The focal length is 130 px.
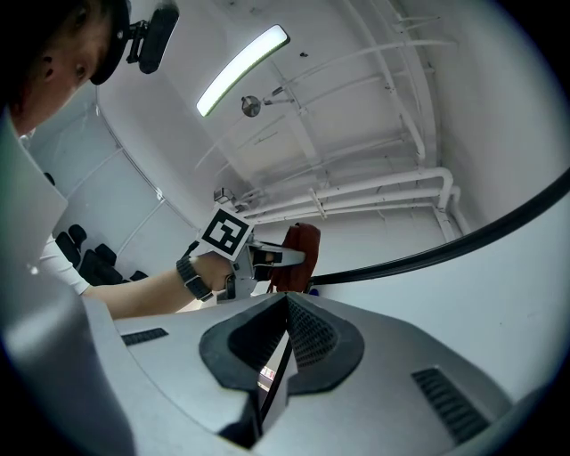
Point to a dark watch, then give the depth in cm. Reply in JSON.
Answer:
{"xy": [191, 277], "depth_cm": 18.2}

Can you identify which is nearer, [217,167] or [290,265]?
[290,265]

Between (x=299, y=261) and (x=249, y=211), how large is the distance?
6.314ft

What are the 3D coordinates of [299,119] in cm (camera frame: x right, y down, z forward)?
(15.8, -134.8, 143.0)

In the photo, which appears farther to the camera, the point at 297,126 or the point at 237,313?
the point at 297,126

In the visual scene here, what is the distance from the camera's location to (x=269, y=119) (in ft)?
5.48

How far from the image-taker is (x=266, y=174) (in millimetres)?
2483

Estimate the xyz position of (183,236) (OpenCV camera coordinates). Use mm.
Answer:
(-1794, 170, 2003)

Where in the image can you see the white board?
[480,303]

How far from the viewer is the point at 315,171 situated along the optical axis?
75.67 inches

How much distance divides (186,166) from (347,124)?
2.73m

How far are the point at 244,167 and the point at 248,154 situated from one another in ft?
1.09

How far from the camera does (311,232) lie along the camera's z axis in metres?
0.26

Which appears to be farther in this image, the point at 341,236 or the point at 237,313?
the point at 341,236

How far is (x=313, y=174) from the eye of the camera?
80.88 inches

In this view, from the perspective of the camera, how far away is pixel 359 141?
150.0 cm

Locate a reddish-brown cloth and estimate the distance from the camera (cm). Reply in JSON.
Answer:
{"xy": [303, 239], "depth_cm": 26.1}

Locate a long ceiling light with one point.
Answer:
(243, 67)

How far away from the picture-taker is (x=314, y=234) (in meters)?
0.27

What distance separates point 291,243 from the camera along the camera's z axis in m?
0.27

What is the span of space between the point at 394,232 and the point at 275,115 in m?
2.10
